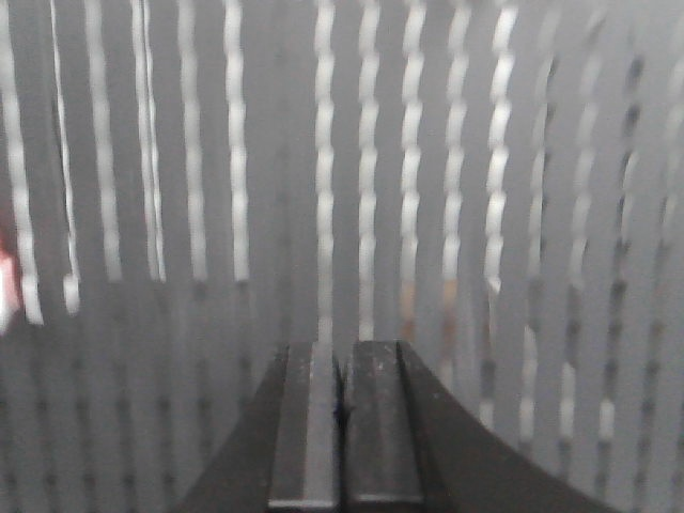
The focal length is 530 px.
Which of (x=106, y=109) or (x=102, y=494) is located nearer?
(x=106, y=109)

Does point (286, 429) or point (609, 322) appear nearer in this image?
point (286, 429)

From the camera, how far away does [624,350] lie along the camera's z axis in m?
0.20

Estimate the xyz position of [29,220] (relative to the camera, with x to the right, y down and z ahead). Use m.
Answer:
(-0.116, -0.007, 0.199)

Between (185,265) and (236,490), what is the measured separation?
13.8cm

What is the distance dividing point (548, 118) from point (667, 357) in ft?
0.34

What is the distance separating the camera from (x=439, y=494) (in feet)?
0.21

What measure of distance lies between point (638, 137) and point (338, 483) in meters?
0.17

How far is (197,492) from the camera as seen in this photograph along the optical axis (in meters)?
0.07

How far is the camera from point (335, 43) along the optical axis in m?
0.19

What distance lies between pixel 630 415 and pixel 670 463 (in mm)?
29

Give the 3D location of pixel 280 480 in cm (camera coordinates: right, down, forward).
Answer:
(-0.8, 3.2, 7.2)

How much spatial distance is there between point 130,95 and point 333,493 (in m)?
0.16

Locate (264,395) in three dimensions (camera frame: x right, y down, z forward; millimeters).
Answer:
(-13, 27, 91)

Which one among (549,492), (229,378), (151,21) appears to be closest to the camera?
(549,492)

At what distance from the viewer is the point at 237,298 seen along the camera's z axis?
19.9 centimetres

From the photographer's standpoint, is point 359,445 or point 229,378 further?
point 229,378

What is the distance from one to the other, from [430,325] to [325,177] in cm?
6.8

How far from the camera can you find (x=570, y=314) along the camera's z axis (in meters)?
0.20

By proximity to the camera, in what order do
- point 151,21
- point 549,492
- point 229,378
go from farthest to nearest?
point 229,378
point 151,21
point 549,492

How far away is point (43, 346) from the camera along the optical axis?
0.20 meters

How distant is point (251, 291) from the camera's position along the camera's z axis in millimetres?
199

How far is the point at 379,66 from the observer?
18.7 cm
